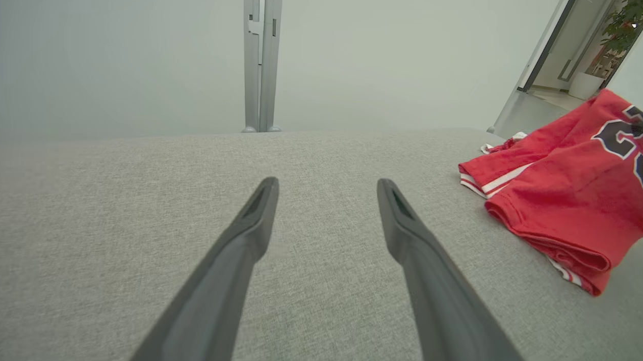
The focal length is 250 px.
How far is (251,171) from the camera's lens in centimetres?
27.2

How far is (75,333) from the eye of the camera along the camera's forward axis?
0.129 m

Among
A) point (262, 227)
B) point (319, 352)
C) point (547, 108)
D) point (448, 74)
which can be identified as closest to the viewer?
point (262, 227)

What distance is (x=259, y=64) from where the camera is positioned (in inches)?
22.81

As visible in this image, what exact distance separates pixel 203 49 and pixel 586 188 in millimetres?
659

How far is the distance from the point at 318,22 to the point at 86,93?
1.719 ft

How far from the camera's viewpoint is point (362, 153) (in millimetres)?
352

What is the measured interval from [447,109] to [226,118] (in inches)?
30.13

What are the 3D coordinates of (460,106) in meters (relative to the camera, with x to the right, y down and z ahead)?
(0.522, -0.279, 0.917)

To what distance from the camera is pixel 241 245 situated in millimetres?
72

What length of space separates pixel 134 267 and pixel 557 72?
5129 millimetres

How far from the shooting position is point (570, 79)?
3.526 metres

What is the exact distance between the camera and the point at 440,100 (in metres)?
0.861

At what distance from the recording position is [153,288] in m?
0.155

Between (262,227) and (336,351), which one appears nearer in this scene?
(262,227)

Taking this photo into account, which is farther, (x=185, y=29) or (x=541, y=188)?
(x=185, y=29)

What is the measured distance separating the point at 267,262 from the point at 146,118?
0.552m

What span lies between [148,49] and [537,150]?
69.0 centimetres

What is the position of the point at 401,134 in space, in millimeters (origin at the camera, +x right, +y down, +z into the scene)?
(147, -85, 454)

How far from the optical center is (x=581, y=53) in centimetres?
324.8

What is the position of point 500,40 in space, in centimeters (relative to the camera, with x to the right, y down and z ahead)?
(61.1, -47.7, 80.8)

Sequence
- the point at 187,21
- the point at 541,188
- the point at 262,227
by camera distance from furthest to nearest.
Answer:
1. the point at 187,21
2. the point at 541,188
3. the point at 262,227
